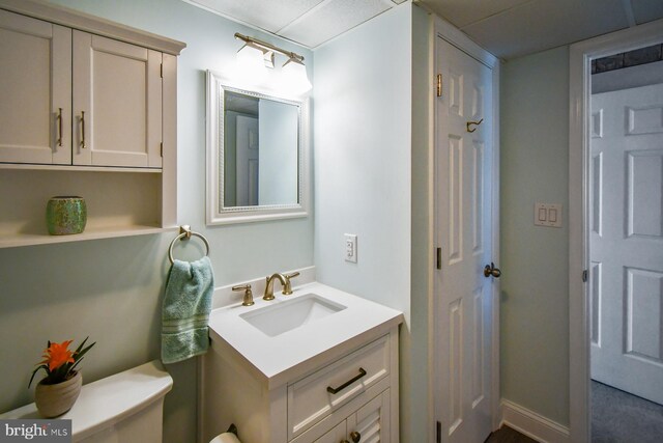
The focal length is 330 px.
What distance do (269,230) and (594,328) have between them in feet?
7.93

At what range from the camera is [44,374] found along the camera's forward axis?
3.57 ft

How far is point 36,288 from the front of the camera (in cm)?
106

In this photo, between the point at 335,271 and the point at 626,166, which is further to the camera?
the point at 626,166

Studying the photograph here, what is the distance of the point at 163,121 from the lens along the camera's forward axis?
3.71ft

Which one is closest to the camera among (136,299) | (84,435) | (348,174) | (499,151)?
(84,435)

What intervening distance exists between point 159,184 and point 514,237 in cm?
187

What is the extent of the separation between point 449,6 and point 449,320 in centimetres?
135

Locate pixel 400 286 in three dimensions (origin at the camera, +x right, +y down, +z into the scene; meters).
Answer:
(0.29, 0.27, 1.39)

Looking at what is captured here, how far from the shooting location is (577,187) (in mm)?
1691

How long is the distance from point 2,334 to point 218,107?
1.06 metres

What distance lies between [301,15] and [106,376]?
1.61m

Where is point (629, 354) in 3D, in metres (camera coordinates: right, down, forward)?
(2.00, 0.89, 2.23)

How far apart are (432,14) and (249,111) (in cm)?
89

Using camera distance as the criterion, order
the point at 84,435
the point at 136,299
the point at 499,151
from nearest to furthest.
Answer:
the point at 84,435
the point at 136,299
the point at 499,151

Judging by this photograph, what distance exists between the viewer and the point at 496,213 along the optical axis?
1.91 m

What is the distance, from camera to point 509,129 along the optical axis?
193cm

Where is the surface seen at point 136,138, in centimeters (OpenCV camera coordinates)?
(-64, -27, 109)

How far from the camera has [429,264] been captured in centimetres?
144

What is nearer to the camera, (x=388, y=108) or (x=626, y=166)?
(x=388, y=108)

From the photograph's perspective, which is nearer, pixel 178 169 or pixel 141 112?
pixel 141 112

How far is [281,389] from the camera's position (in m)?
1.00

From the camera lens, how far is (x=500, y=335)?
79.0 inches
